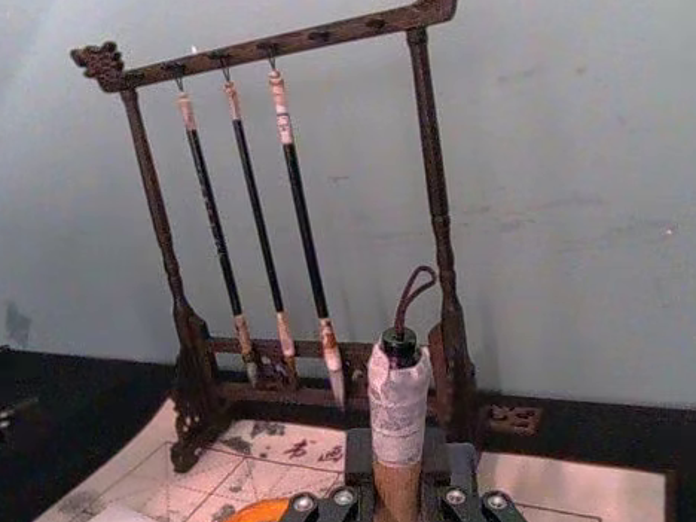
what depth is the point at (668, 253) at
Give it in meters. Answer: 0.447m
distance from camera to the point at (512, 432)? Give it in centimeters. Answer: 49.0cm
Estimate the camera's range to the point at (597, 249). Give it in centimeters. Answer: 47.0cm
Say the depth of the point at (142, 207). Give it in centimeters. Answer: 68.8cm
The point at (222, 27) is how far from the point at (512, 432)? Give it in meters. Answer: 0.451m
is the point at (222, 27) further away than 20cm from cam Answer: yep
